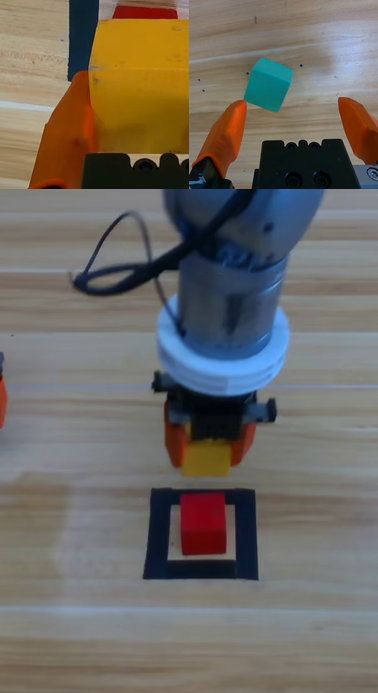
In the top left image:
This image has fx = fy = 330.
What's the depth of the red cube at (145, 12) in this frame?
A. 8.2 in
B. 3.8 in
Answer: A
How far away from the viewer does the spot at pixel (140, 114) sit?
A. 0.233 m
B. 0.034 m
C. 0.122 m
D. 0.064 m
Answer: C
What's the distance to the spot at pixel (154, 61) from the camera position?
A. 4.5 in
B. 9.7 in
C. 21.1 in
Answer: A
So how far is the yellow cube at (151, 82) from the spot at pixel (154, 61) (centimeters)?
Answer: 0.7 cm
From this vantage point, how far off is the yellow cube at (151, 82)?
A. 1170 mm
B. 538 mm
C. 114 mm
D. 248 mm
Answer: C
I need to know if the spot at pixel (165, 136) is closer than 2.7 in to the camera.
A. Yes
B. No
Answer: B
